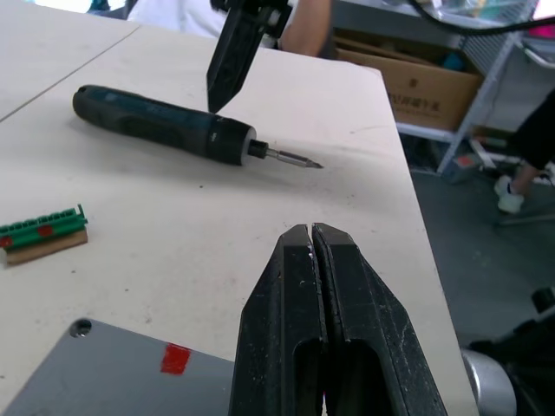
More than 12 inches between the camera and the spot at x=333, y=119? Format: JSON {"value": true}
is the spot at x=220, y=118 further away than 4.7 inches from cam
Format: JSON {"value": true}
Could you estimate how far the spot at x=59, y=386 is from the camera? Report lengths in inches. Format: JSON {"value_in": 4.5}
